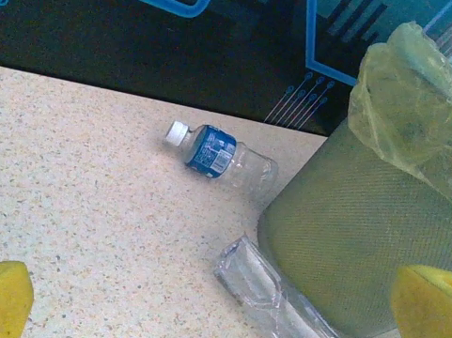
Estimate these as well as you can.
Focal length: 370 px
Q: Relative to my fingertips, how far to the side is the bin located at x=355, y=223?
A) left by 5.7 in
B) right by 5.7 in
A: B
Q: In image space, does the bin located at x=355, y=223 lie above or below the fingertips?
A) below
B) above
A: B
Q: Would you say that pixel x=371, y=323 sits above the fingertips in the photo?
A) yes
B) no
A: B
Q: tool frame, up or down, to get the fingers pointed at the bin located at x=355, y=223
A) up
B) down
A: B
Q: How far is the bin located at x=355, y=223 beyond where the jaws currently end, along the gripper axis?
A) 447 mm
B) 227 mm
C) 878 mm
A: B
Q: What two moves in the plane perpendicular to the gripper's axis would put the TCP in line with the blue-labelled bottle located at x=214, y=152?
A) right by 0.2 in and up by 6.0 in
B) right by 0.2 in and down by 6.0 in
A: B
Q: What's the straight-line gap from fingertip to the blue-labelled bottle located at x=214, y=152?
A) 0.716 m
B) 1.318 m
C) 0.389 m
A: C
